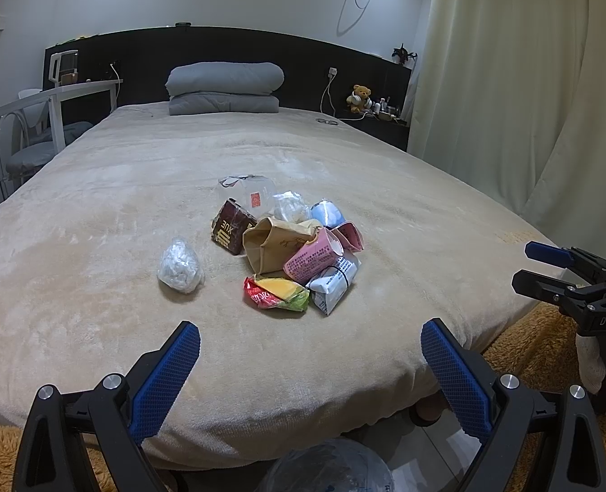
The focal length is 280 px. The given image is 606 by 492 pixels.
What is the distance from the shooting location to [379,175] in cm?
73.7

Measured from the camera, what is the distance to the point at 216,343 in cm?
24.3

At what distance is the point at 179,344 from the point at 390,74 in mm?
2636

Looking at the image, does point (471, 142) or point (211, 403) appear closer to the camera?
point (211, 403)

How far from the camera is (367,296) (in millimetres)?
329

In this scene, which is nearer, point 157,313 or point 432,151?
point 157,313

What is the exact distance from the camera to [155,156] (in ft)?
1.961

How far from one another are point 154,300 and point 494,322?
0.465 m

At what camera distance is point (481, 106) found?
1311 mm

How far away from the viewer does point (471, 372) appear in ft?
0.244

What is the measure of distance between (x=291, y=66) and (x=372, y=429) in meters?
2.182

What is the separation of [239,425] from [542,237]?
0.921 metres

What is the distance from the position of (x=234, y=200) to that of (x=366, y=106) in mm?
2098

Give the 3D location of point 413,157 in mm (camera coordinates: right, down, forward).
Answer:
(494, -400, 1144)

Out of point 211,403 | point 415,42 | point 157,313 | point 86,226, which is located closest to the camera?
point 211,403

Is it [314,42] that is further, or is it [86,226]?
[314,42]

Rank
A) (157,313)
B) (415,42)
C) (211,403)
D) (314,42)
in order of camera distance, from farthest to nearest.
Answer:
(415,42), (314,42), (157,313), (211,403)

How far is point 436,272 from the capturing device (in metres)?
0.395

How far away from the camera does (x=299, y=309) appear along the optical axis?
0.285m

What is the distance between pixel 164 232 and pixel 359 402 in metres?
0.326

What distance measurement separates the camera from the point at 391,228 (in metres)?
0.488

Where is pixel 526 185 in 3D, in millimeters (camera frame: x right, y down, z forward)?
(1158, -321, 1077)

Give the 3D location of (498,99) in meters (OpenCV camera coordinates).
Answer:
(1.148, -0.876, 1.173)
